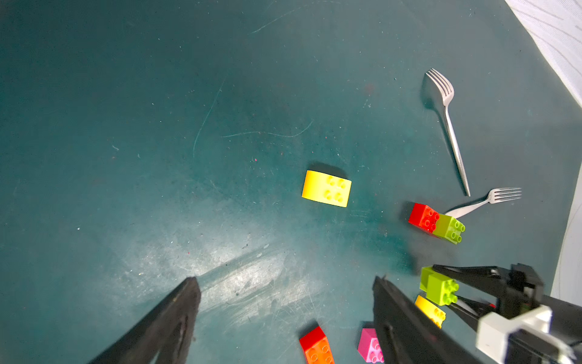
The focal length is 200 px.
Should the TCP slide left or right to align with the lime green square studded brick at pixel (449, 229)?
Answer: right
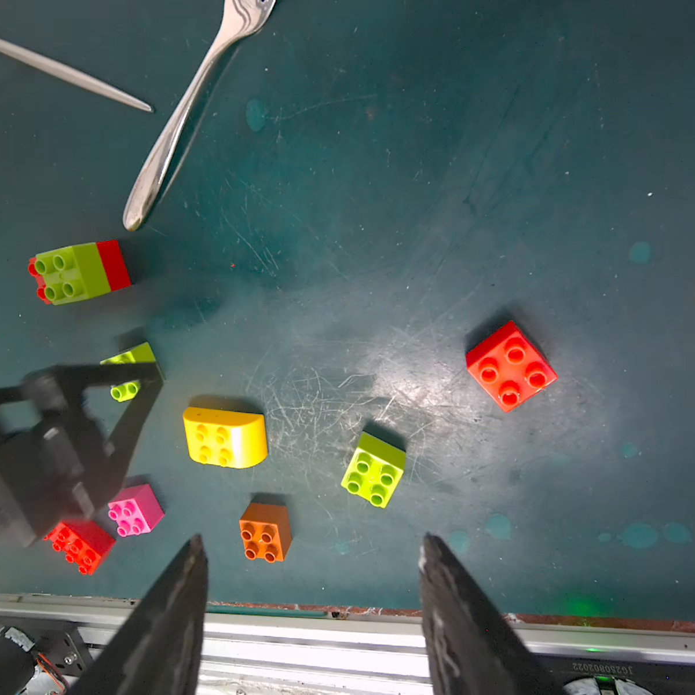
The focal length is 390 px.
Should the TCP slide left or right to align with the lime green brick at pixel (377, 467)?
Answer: right
